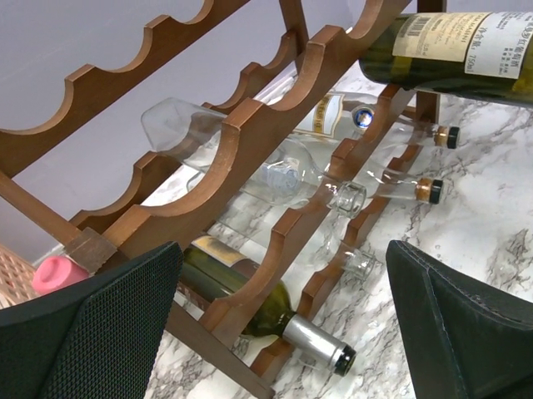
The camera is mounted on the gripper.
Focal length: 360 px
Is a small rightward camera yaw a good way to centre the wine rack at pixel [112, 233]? no
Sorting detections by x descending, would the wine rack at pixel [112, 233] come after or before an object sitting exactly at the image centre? after
